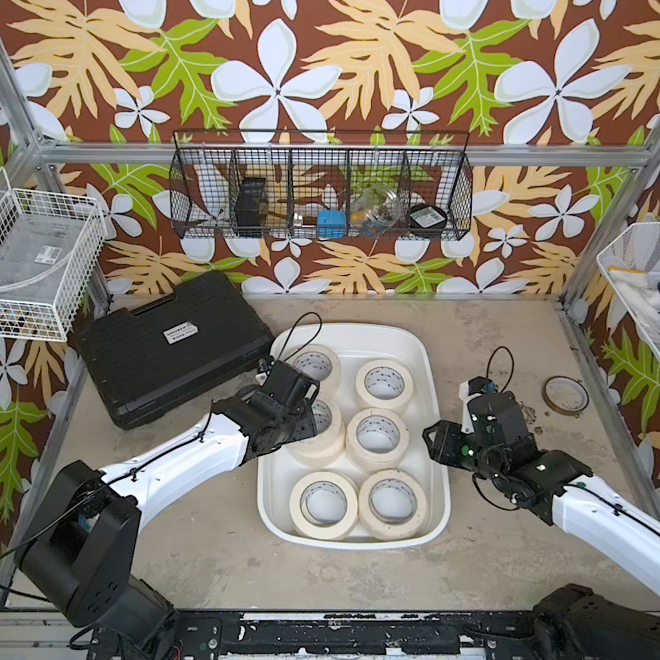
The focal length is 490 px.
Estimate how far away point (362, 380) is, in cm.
98.7
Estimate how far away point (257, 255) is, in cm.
118.9
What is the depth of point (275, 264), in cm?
121.0
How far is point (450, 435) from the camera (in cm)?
74.9
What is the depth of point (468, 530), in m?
0.870
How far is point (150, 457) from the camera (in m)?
0.510
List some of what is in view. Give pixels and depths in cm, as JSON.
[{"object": "white plastic storage tray", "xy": [372, 474], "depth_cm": 86.8}, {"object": "blue box in basket", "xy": [332, 223], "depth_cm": 96.9}, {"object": "black plastic tool case", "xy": [162, 352], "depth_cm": 105.1}]
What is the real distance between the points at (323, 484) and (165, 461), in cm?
39.6
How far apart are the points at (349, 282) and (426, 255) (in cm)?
20.3
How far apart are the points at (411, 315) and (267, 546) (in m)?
0.645
